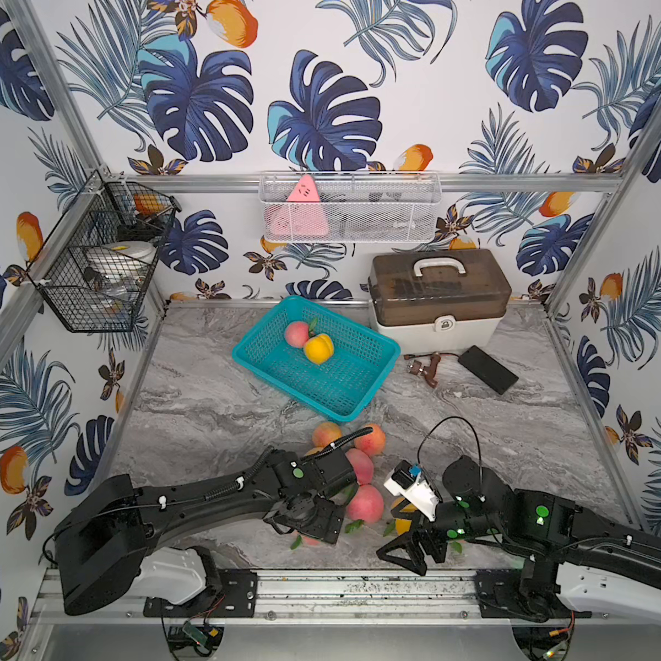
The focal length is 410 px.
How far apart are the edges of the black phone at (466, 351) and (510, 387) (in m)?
0.141
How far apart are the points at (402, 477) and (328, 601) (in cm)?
32.1
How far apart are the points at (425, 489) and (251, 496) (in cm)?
27.5
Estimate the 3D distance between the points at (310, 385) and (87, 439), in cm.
52.4
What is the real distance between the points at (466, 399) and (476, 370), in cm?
9.1
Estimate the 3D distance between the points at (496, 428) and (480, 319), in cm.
26.6
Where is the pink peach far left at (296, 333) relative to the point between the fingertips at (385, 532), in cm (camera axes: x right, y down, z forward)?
-18.8, -35.4, 38.5
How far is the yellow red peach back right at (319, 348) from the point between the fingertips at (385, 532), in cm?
48.8
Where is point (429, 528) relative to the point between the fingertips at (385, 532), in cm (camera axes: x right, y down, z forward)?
5.8, -4.2, -8.1
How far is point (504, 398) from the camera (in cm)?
103.3
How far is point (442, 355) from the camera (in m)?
1.106
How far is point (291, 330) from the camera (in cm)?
109.9
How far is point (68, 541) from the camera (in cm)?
44.6
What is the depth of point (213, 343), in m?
1.146
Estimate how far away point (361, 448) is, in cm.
89.2
